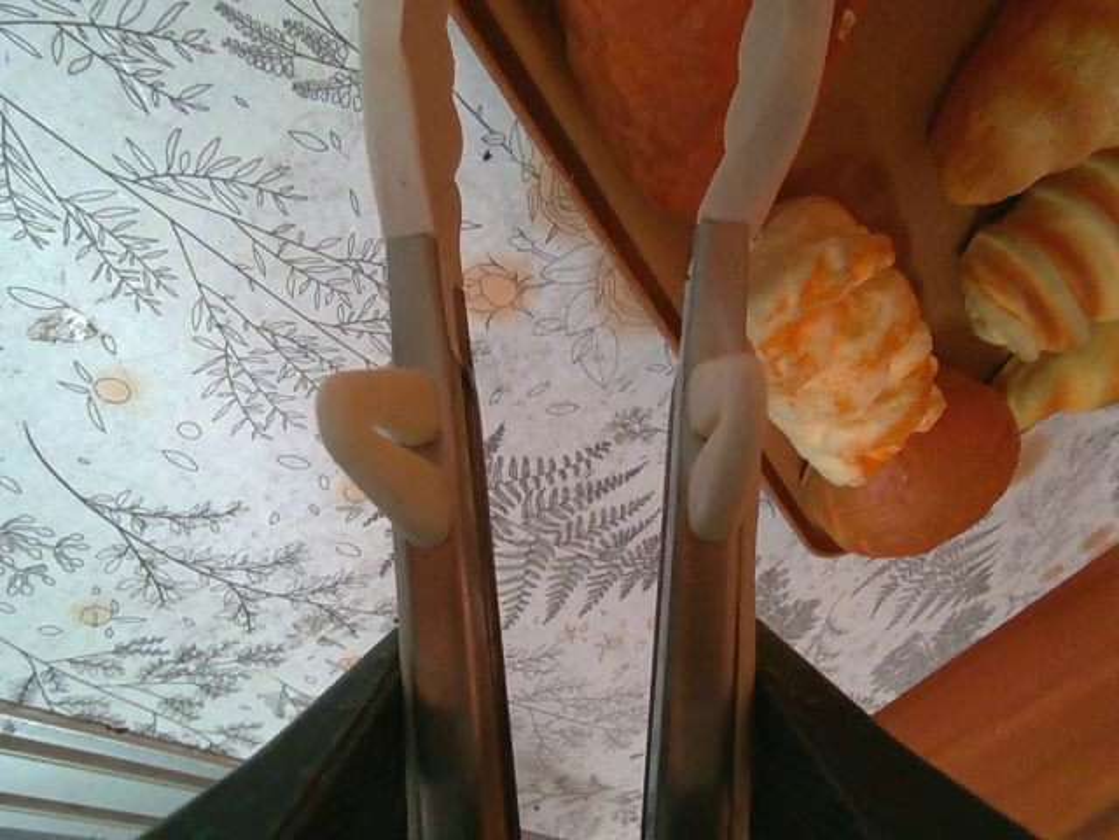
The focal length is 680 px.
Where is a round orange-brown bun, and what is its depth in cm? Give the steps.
Position in the image: (953, 468)
Opposite edges: (834, 540), (1007, 406)
Span in the image = √((1007 − 834)² + (540 − 406)²) = 219 px
True span ≈ 8.8 cm
Depth = focal length × true span ÷ span in the image = 680 × 8.8 ÷ 219 = 27.3 cm
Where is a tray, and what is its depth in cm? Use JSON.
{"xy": [864, 156], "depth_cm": 21.9}
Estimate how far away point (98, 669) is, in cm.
23.7
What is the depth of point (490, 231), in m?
0.194
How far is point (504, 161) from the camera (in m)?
0.184
